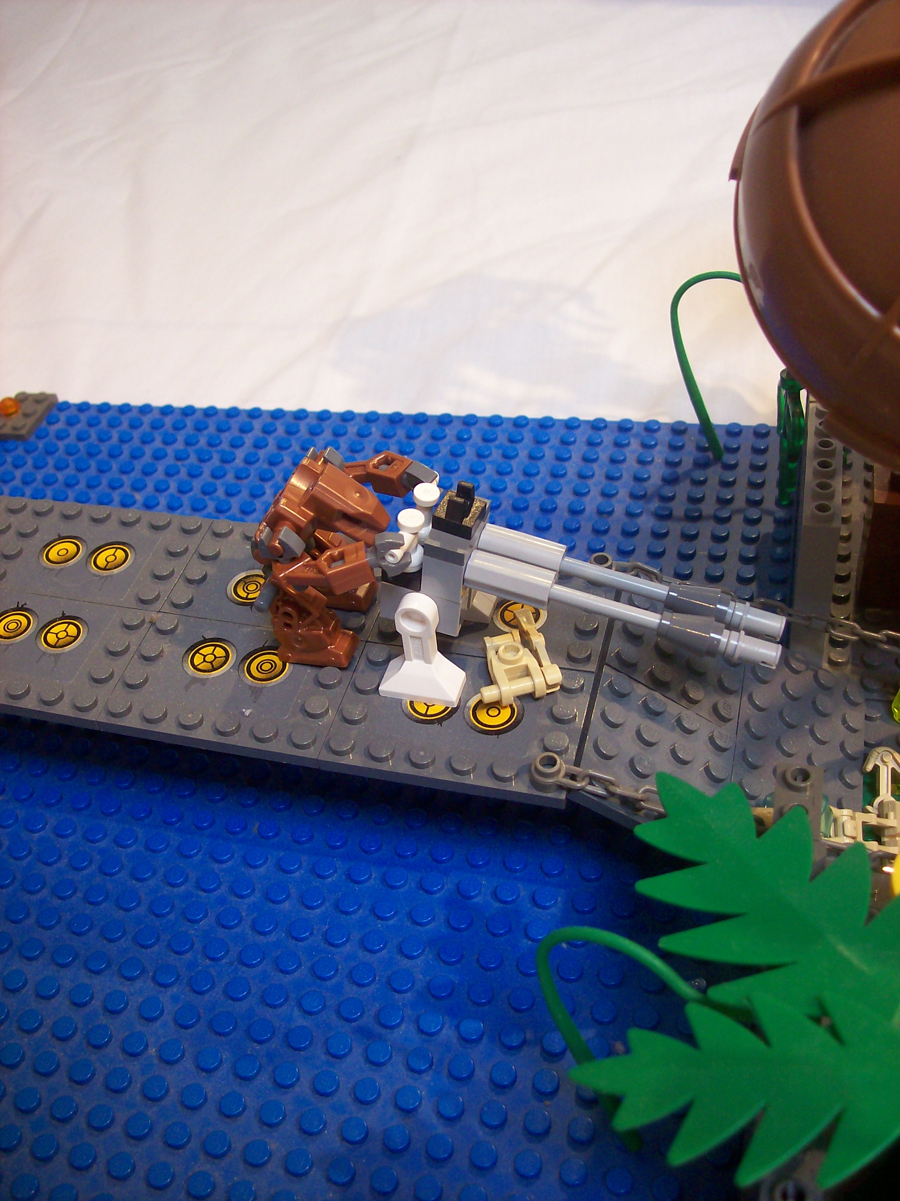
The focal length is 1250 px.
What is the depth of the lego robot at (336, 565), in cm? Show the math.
Opposite edges: (390, 451), (287, 661)
True size ≈ 4.7 cm
Apparent size = sqrt((390 - 287)^2 + (661 - 451)^2) = 234 px
Depth = focal length * true size / apparent size = 1250 * 4.7 / 234 = 25.1 cm
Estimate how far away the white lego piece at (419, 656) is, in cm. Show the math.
Opposite edges: (423, 593), (423, 702)
True size ≈ 2.1 cm
Apparent size = 702 - 593 = 109 px
Depth = focal length * true size / apparent size = 1250 * 2.1 / 109 = 24.1 cm
